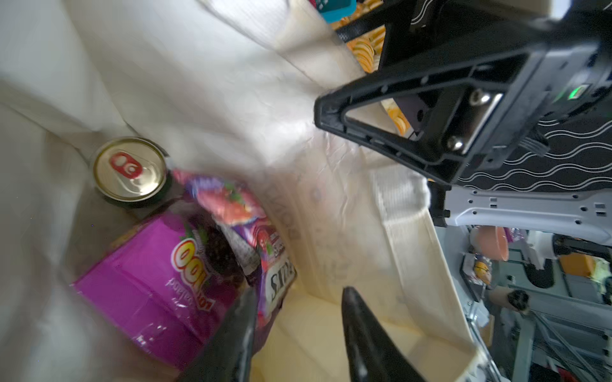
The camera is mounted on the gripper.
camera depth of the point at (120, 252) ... 16.1 cm
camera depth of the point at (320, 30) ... 13.1 cm
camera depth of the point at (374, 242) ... 16.4 cm
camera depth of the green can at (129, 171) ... 19.2 cm
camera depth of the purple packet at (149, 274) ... 16.7 cm
